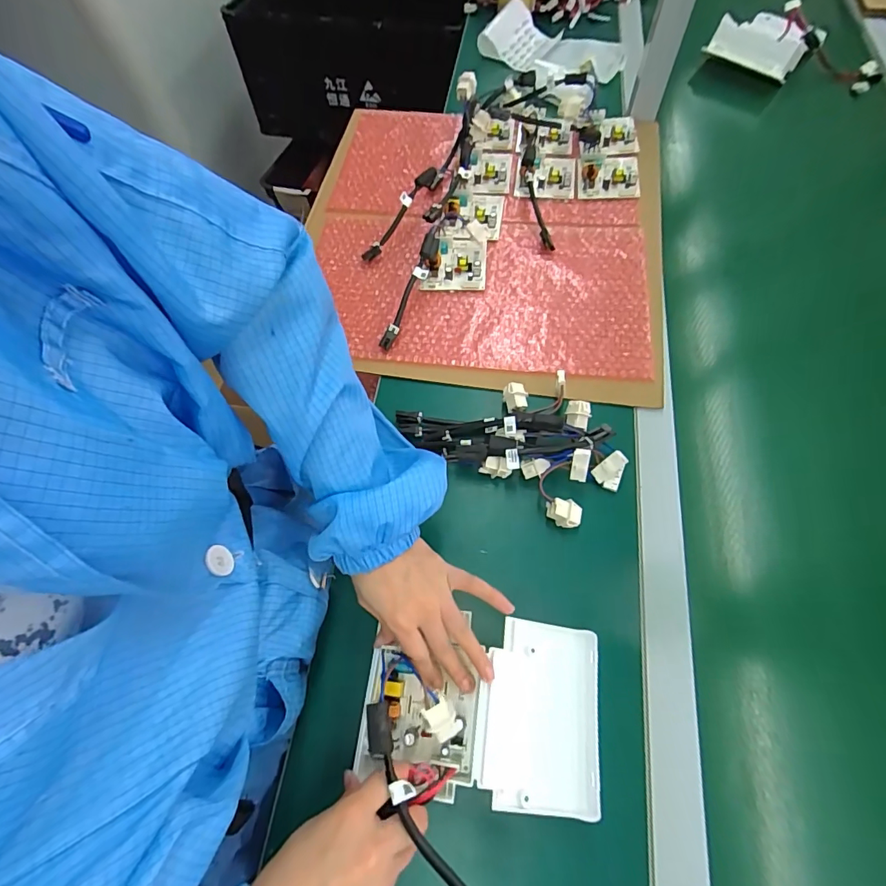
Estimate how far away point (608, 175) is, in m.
0.679
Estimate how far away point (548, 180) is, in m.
0.677
